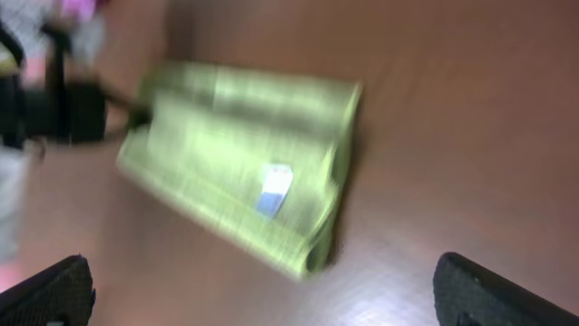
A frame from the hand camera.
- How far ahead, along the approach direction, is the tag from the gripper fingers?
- 6.1in.
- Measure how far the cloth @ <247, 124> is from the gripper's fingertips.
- 7.9in.
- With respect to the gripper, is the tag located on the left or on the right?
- Right.
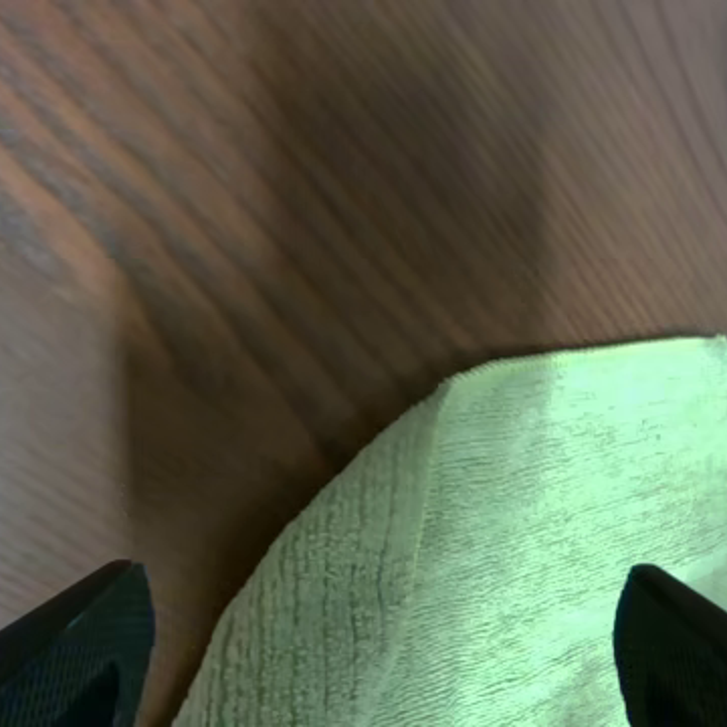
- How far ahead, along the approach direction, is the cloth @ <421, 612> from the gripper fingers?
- 3.4in.
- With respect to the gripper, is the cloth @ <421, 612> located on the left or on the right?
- Right.
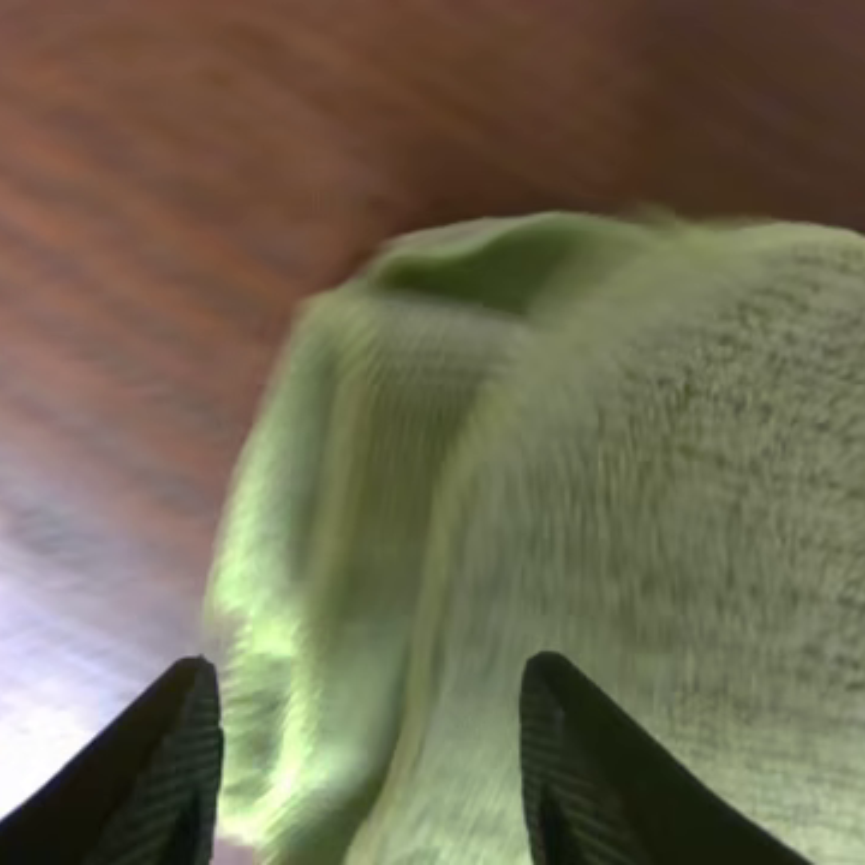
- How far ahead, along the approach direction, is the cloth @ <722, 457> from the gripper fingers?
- 2.4in.
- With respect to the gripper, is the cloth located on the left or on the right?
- Right.
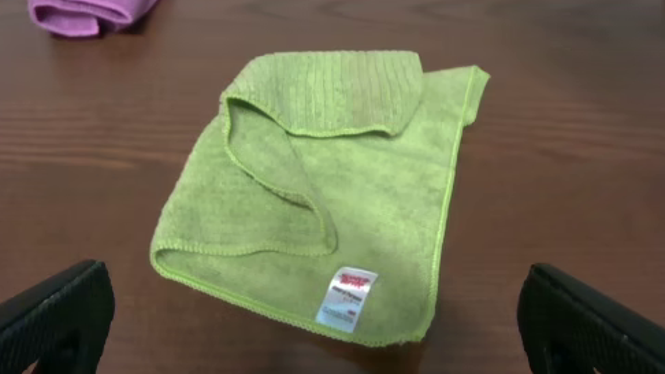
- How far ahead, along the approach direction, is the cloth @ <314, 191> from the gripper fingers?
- 7.1in.
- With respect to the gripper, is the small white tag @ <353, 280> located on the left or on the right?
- Right.
